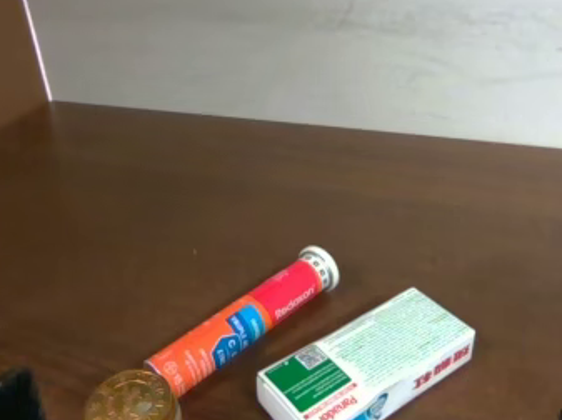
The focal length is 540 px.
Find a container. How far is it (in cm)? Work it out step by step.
Pixel: (332, 390)
Endpoints: (340, 329), (396, 408)
Size in the image = √((396 − 340)² + (408 − 329)²) = 97 px
True size ≈ 5.1 cm
Distance from the camera = focal length × true size / size in the image = 540 × 5.1 / 97 = 28.4 cm
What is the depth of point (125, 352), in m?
0.338
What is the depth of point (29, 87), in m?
0.712
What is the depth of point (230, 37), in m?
0.632
